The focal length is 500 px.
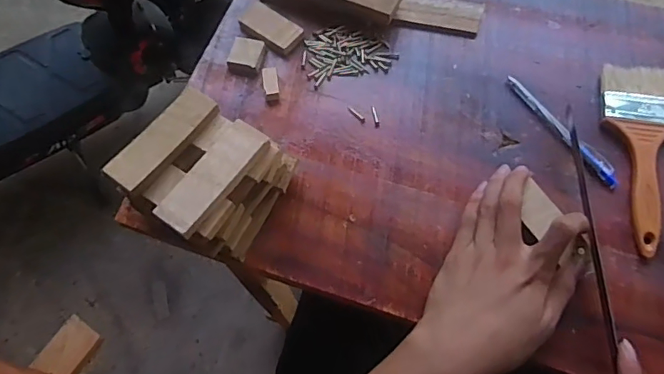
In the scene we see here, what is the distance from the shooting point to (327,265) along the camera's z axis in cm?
43.1

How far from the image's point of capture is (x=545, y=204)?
43.2 centimetres

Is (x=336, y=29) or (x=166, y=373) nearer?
(x=336, y=29)

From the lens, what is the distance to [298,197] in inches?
18.12

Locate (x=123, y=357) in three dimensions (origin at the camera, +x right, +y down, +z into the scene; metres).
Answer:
(-0.548, 0.448, 1.317)

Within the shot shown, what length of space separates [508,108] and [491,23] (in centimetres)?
10.5

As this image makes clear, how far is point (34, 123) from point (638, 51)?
1.30m

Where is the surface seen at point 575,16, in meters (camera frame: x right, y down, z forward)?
(0.260, -0.182, 0.533)

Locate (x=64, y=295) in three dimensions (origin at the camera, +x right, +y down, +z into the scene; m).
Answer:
(-0.743, 0.303, 1.392)

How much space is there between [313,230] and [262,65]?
0.19 m

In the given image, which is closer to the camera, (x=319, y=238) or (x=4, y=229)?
(x=319, y=238)

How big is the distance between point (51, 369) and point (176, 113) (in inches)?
46.21

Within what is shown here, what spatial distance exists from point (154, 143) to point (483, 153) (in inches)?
11.43

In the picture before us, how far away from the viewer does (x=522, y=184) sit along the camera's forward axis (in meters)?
0.43

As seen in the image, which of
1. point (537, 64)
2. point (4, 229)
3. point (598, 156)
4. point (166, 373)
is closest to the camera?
point (598, 156)

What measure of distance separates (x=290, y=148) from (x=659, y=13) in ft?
1.36

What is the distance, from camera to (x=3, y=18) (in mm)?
1777

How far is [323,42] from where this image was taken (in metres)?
0.53

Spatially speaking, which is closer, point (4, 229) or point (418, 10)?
point (418, 10)

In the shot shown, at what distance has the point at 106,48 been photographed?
1.30 meters

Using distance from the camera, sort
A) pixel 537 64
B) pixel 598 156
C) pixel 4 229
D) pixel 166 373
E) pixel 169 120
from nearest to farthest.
pixel 169 120, pixel 598 156, pixel 537 64, pixel 166 373, pixel 4 229

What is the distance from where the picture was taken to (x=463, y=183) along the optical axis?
45.5 centimetres

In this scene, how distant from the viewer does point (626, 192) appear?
17.52 inches
